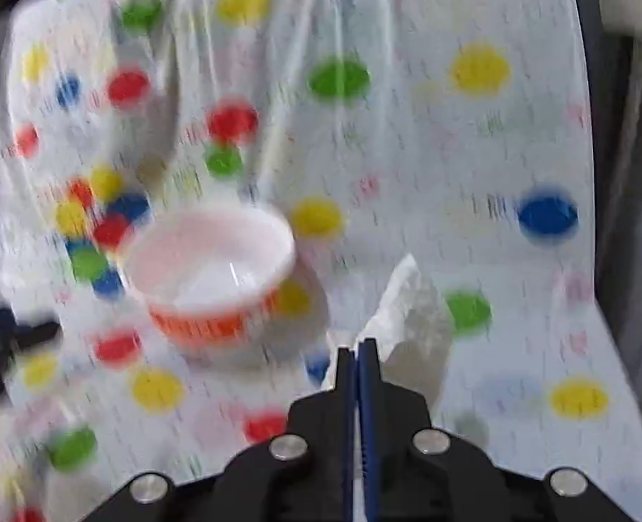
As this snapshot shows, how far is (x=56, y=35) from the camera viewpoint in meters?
0.391

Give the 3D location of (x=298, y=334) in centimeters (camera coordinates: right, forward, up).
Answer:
(-1.9, 37.4, -6.3)

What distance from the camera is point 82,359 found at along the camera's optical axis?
353mm

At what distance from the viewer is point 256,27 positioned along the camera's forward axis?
0.355 metres

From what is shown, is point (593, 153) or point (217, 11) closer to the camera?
point (593, 153)

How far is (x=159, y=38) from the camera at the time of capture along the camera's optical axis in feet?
1.199

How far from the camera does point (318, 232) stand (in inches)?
15.92

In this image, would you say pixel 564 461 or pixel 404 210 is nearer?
pixel 564 461

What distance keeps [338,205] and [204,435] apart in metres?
0.227

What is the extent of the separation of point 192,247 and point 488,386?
293mm

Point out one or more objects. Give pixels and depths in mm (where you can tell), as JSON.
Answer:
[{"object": "white crumpled tissue", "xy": [411, 314]}, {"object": "bowl", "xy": [211, 275], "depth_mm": 405}]

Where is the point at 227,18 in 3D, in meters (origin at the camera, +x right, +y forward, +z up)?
(-0.089, 0.355, 0.222)

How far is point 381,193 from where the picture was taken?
15.06 inches

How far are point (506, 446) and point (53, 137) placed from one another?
533mm

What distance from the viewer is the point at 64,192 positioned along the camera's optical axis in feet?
1.453

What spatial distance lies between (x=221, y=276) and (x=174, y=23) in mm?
247

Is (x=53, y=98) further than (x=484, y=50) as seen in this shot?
Yes

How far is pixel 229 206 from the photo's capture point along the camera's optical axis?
412 mm
